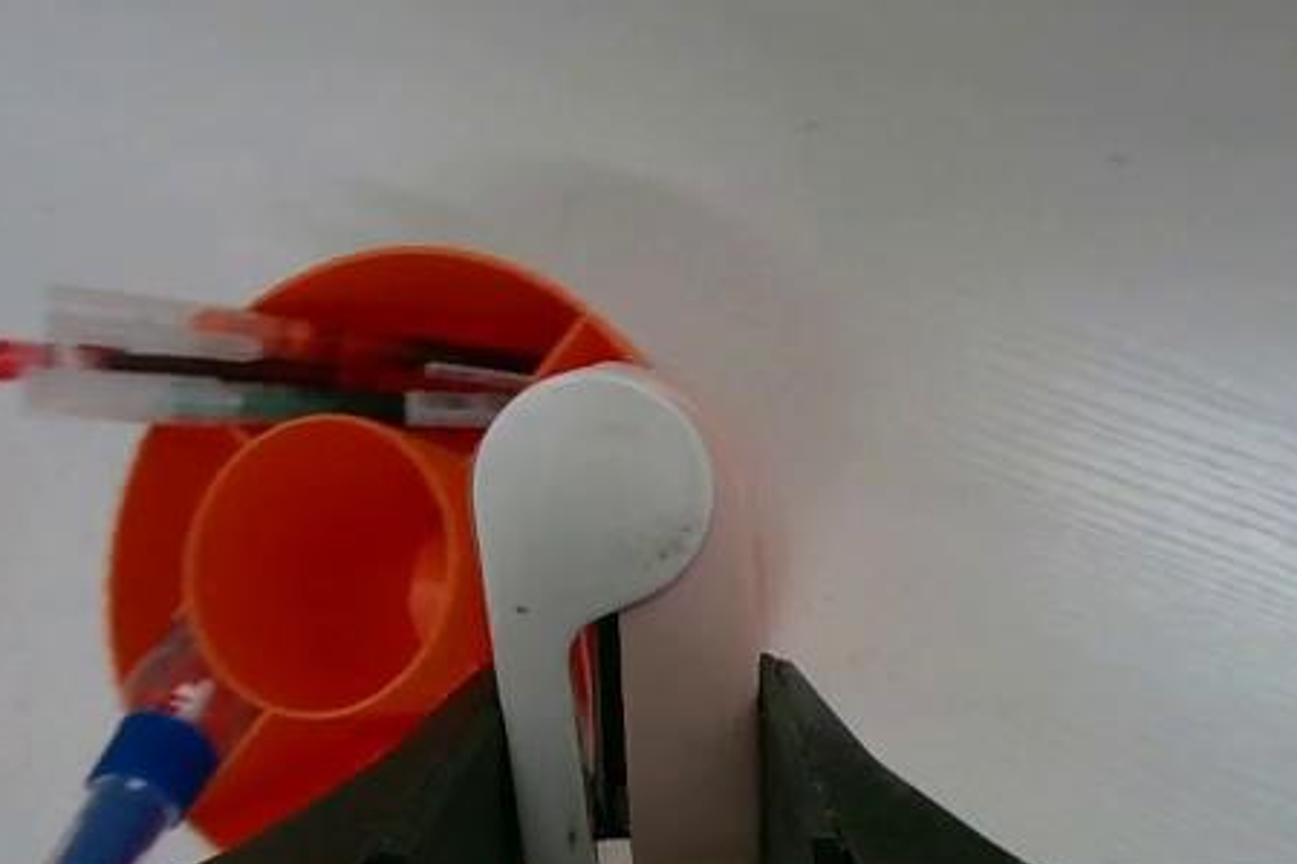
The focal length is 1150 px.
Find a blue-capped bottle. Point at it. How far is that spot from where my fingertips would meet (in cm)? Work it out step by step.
Where the fingertips would meet: at (644, 687), depth ≈ 14.9 cm
Blue-capped bottle: at (180, 726), depth ≈ 24.9 cm
Forward = object depth - fingertip depth = 24.9 - 14.9 = 10.0 cm
Right of the fingertips ≈ -10.5 cm
Down from the fingertips ≈ 2.2 cm
Total distance = √(forward² + right² + down²) = √(10.0² + (-10.5)² + 2.2²) = 14.7 cm
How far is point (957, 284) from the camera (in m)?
0.319
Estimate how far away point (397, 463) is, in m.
0.270
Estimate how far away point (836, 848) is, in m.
0.086
